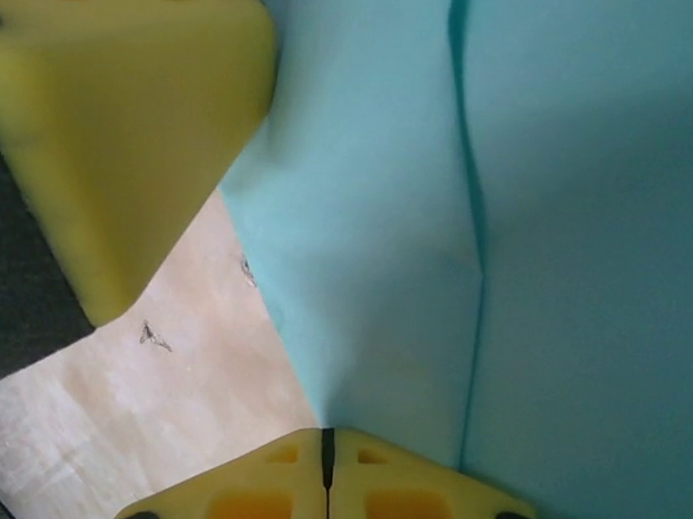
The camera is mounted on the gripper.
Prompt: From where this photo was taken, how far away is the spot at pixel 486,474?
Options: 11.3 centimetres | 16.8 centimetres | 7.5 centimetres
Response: 7.5 centimetres

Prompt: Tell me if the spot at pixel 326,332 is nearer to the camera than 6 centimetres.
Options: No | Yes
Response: No

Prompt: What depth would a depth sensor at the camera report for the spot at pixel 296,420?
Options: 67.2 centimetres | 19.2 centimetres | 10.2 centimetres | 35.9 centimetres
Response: 10.2 centimetres

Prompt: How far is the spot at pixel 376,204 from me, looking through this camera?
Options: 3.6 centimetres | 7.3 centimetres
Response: 7.3 centimetres

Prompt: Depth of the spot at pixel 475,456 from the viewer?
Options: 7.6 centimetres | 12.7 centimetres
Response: 7.6 centimetres

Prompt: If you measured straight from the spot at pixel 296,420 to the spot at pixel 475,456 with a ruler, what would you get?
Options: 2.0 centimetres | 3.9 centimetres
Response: 3.9 centimetres

